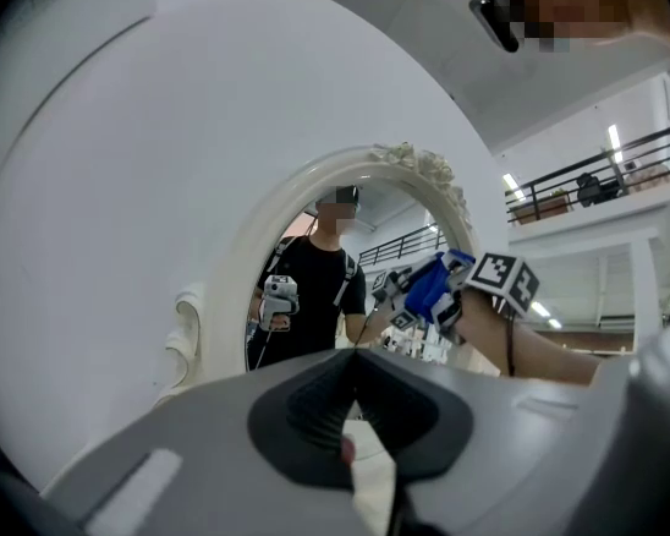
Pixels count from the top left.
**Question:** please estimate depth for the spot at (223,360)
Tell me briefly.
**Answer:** The distance between the lens and the spot at (223,360) is 20.6 centimeters.

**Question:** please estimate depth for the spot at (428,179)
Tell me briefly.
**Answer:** The distance between the lens and the spot at (428,179) is 34.0 centimeters.

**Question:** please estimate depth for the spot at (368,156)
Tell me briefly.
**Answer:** The distance between the lens and the spot at (368,156) is 29.1 centimeters.

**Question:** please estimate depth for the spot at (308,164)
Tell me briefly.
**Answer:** The distance between the lens and the spot at (308,164) is 25.8 centimeters.

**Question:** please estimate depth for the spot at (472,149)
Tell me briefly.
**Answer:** The distance between the lens and the spot at (472,149) is 53.0 centimeters.

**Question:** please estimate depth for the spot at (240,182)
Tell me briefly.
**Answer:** The distance between the lens and the spot at (240,182) is 23.5 centimeters.

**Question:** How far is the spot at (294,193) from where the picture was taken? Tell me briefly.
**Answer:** The z-distance from the camera to the spot at (294,193) is 24.6 centimeters.

